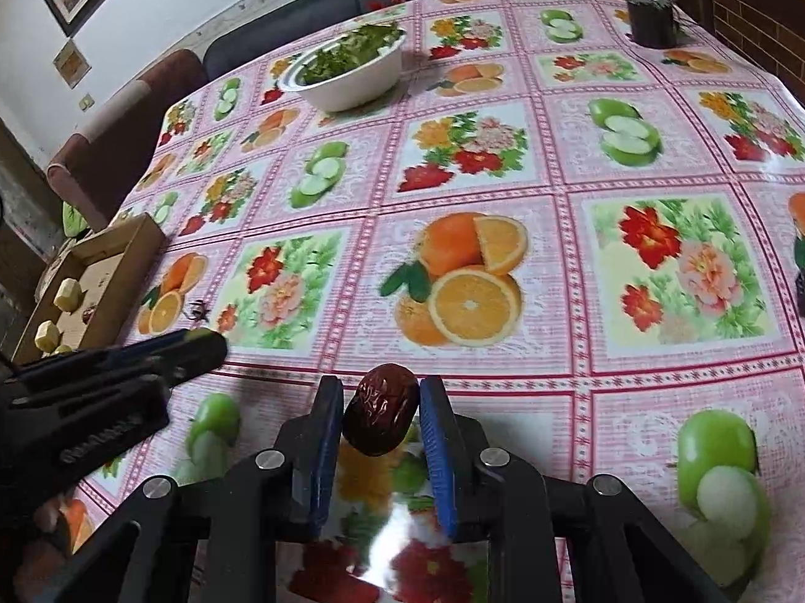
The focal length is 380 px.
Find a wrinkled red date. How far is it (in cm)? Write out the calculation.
Position in the image: (383, 406)
Opposite edges: (360, 452), (403, 366)
Apparent span = √((403 - 360)² + (452 - 366)²) = 96 px
Physical span ≈ 3.2 cm
Distance from the camera = focal length · physical span / apparent span = 380 · 3.2 / 96 = 12.7 cm
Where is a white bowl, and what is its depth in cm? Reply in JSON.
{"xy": [369, 80], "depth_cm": 33.0}
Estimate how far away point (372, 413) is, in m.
0.116
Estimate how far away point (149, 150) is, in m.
1.351
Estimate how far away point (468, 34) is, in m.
0.381
